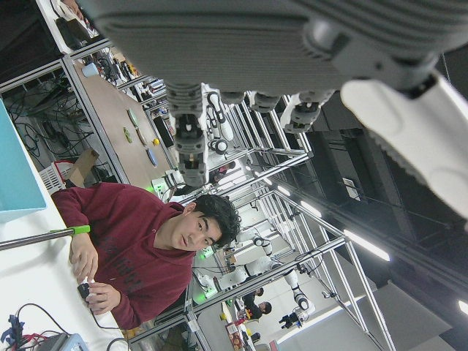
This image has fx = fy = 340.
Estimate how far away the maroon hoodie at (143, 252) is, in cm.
138.5
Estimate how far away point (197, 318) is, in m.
2.277
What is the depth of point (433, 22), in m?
0.066
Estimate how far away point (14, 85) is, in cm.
203.4
